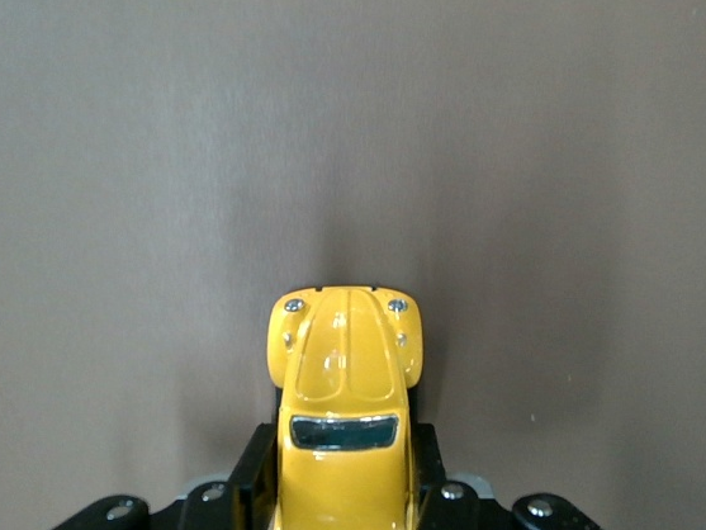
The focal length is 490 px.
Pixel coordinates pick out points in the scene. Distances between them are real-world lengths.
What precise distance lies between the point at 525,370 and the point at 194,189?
12.5 cm

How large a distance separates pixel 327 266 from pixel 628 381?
111 mm

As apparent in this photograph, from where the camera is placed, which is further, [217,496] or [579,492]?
[579,492]

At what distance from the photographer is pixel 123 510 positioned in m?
0.110

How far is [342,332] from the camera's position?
13.5 cm

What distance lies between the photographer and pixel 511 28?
0.158 metres

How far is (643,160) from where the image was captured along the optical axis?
0.529ft

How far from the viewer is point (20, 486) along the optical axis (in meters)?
0.163

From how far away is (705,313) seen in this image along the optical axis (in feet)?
0.539

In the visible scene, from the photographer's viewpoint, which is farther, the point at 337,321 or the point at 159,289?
the point at 159,289

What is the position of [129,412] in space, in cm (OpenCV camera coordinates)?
(-7.2, 4.8, 16.2)

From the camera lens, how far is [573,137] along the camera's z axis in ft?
0.527

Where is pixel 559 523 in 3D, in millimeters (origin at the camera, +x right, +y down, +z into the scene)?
(43, 54, 100)

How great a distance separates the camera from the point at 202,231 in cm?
16.0

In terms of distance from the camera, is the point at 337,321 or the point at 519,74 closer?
the point at 337,321

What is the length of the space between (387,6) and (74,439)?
173 millimetres

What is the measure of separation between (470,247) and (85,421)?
0.138 metres

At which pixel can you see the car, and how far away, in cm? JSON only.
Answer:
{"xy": [345, 425], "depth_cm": 12.9}
